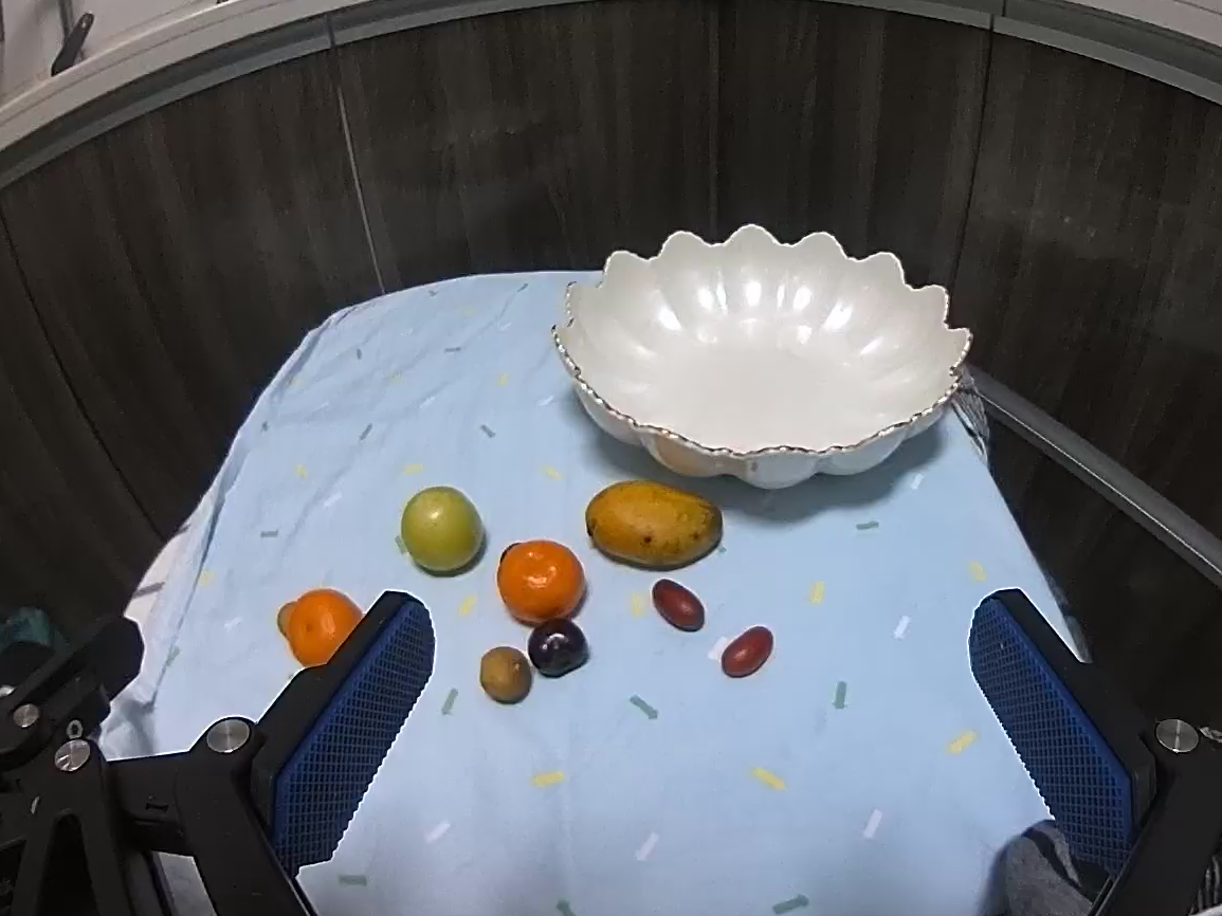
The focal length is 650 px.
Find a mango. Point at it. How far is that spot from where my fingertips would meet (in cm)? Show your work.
Where the fingertips would meet: at (706, 584), depth ≈ 12.9 cm
Mango: at (646, 524), depth ≈ 34.7 cm
Ahead = object depth - fingertip depth = 34.7 - 12.9 = 21.8 cm
Right of the fingertips ≈ -3.0 cm
Down from the fingertips ≈ 2.8 cm
Straight-line distance = √(ahead² + right² + down²) = √(21.8² + (-3.0)² + 2.8²) = 22.2 cm
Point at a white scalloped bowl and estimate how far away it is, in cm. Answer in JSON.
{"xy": [764, 361], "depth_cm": 51.2}
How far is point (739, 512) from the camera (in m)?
0.390
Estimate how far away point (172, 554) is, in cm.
33.9
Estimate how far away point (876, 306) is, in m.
0.507
